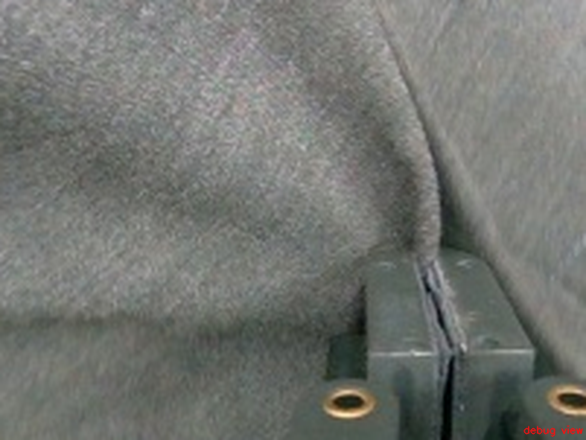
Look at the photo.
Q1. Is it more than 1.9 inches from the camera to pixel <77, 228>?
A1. Yes

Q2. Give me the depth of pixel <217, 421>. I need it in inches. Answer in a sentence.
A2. Its depth is about 4.6 inches.

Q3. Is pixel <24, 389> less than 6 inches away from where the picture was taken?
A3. Yes

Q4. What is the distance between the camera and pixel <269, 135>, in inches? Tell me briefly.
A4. 4.2 inches from the camera.

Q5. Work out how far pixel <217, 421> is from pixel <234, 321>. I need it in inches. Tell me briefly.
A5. Roughly 0.7 inches in a straight line.

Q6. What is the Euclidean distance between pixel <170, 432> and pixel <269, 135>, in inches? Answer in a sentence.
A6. I'd say 2.2 inches.

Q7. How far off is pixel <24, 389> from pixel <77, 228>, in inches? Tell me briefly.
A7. ~1.0 inches

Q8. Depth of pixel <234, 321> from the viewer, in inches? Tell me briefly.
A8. Maybe 4.5 inches.

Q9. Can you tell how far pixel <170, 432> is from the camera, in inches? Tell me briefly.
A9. Maybe 4.5 inches.

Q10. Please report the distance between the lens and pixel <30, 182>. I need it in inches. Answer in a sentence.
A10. It's 4.0 inches away.

